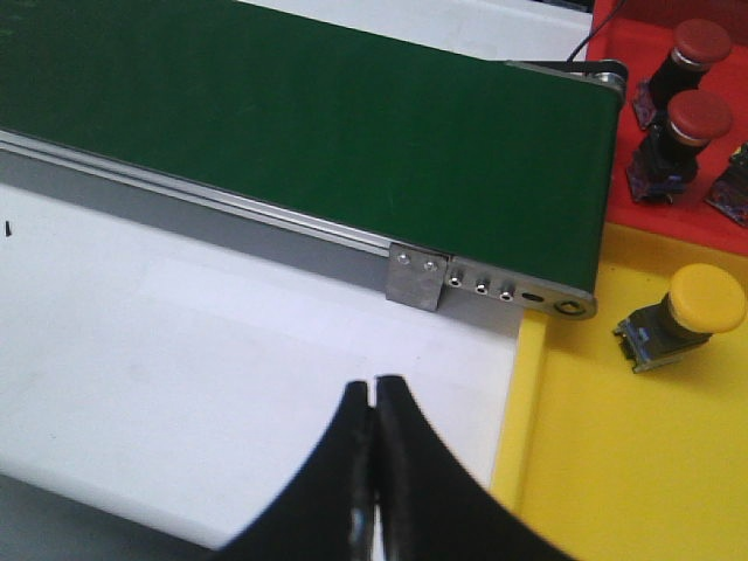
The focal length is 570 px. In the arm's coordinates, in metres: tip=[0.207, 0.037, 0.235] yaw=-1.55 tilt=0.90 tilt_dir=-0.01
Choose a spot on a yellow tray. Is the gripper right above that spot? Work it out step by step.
Yellow tray: at (622, 464)
Where the gripper would land: (369, 543)
Offset right in the picture ≈ 0.143 m
Offset up in the picture ≈ 0.038 m
Picture right, in the arm's axes = (cos(yaw), sin(yaw)) = (cos(-1.55), sin(-1.55)) = (0.021, -1.000)
Picture up, in the arm's axes = (-sin(yaw), cos(yaw)) = (1.000, 0.021)
Move = offset right · picture right + offset up · picture up = 0.143 · (0.021, -1.000) + 0.038 · (1.000, 0.021) = (0.041, -0.142) m
Target = tip + move = (0.207, 0.037) + (0.041, -0.142) = (0.248, -0.105) m
Length of the move = √(0.041² + (-0.142)²) = 0.148 m
Lined up (within 0.02 m)? 0.148 ≥ 0.02, so no
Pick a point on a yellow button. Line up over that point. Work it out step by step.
Yellow button: at (707, 298)
Where the gripper would land: (369, 543)
Offset right in the picture ≈ 0.171 m
Offset up in the picture ≈ 0.101 m
Picture right, in the arm's axes = (cos(yaw), sin(yaw)) = (cos(-1.55), sin(-1.55)) = (0.021, -1.000)
Picture up, in the arm's axes = (-sin(yaw), cos(yaw)) = (1.000, 0.021)
Move = offset right · picture right + offset up · picture up = 0.171 · (0.021, -1.000) + 0.101 · (1.000, 0.021) = (0.105, -0.169) m
Target = tip + move = (0.207, 0.037) + (0.105, -0.169) = (0.312, -0.132) m
Length of the move = √(0.105² + (-0.169)²) = 0.199 m
Lined up before the move (within 0.02 m)? 0.199 ≥ 0.02, so no
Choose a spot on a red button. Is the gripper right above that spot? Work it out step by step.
Red button: at (703, 41)
Where the gripper would land: (369, 543)
Offset right in the picture ≈ 0.223 m
Offset up in the picture ≈ 0.288 m
Picture right, in the arm's axes = (cos(yaw), sin(yaw)) = (cos(-1.55), sin(-1.55)) = (0.021, -1.000)
Picture up, in the arm's axes = (-sin(yaw), cos(yaw)) = (1.000, 0.021)
Move = offset right · picture right + offset up · picture up = 0.223 · (0.021, -1.000) + 0.288 · (1.000, 0.021) = (0.293, -0.217) m
Target = tip + move = (0.207, 0.037) + (0.293, -0.217) = (0.500, -0.180) m
Length of the move = √(0.293² + (-0.217)²) = 0.365 m
Lined up (within 0.02 m)? 0.365 ≥ 0.02, so no
